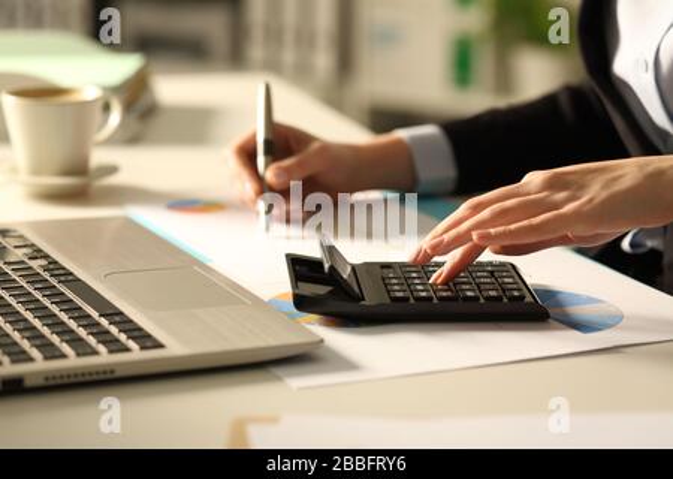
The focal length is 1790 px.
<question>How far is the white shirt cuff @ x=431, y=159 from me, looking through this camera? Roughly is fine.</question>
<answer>Depth: 147 centimetres.</answer>
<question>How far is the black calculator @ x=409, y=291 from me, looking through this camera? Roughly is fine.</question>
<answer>Depth: 113 centimetres.</answer>
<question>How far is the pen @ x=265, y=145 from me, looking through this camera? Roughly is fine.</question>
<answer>Depth: 136 centimetres.</answer>
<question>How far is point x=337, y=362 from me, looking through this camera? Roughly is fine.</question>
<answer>Depth: 105 centimetres.</answer>
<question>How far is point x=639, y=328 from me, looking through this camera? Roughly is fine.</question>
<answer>Depth: 111 centimetres.</answer>
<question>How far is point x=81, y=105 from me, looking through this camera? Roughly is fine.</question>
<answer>Depth: 141 centimetres.</answer>
